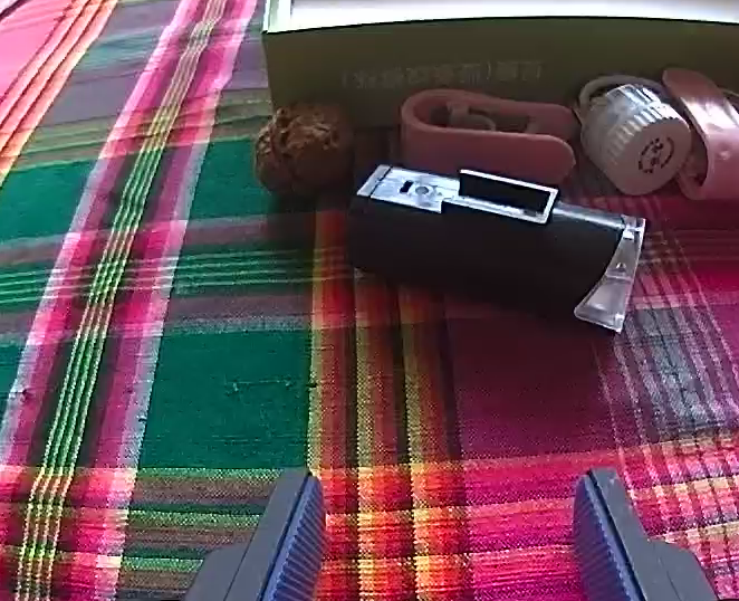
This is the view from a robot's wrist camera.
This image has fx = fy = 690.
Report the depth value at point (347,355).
0.151 m
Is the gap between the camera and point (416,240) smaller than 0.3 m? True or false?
True
